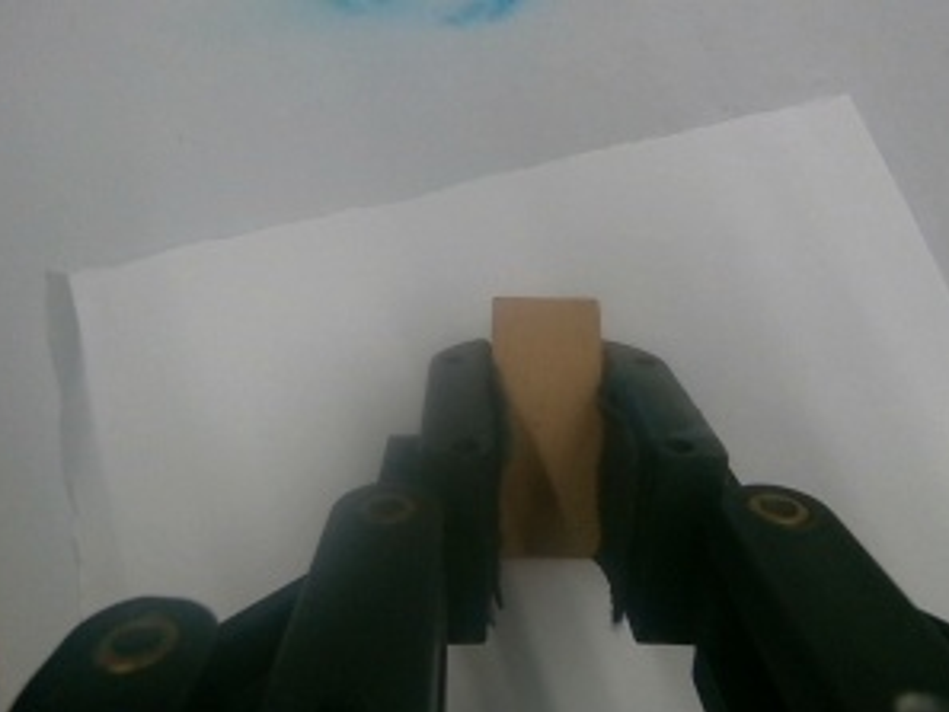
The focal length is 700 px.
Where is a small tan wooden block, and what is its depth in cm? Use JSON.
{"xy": [544, 333], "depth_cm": 9.4}
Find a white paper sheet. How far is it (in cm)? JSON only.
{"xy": [733, 231], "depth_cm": 12.6}
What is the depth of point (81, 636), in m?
0.06
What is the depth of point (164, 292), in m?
0.12
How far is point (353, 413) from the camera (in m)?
0.11
